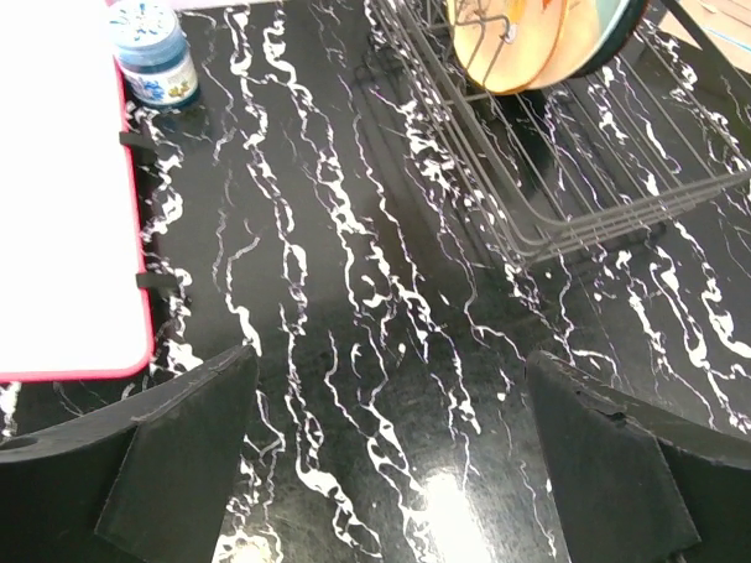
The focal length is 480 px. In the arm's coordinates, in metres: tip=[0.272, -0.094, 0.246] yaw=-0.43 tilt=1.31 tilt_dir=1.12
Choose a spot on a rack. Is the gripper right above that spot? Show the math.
Rack: pixel (598, 197)
Spot straight below the gripper: (362, 460)
Offset right in the image ≈ 0.226 m
Offset up in the image ≈ 0.260 m
Image right, in the arm's axes = (cos(yaw), sin(yaw)) = (cos(-0.43), sin(-0.43)) = (0.909, -0.417)
Image up, in the arm's axes = (-sin(yaw), cos(yaw)) = (0.417, 0.909)
Move = offset right · image right + offset up · image up = 0.226 · (0.909, -0.417) + 0.260 · (0.417, 0.909) = (0.314, 0.142) m
Goal = tip + move = (0.272, -0.094) + (0.314, 0.142) = (0.586, 0.048) m
Distance to move = √(0.314² + 0.142²) = 0.345 m
Lined up (within 0.02 m)? 0.345 ≥ 0.02, so no
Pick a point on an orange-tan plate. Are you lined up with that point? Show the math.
Orange-tan plate: pixel (501, 56)
Spot straight below the gripper: (362, 460)
Offset right in the image ≈ 0.119 m
Offset up in the image ≈ 0.379 m
Image right, in the arm's axes = (cos(yaw), sin(yaw)) = (cos(-0.43), sin(-0.43)) = (0.909, -0.417)
Image up, in the arm's axes = (-sin(yaw), cos(yaw)) = (0.417, 0.909)
Move = offset right · image right + offset up · image up = 0.119 · (0.909, -0.417) + 0.379 · (0.417, 0.909) = (0.266, 0.295) m
Goal = tip + move = (0.272, -0.094) + (0.266, 0.295) = (0.538, 0.201) m
Distance to move = √(0.266² + 0.295²) = 0.397 m
Lined up (within 0.02 m)? 0.397 ≥ 0.02, so no
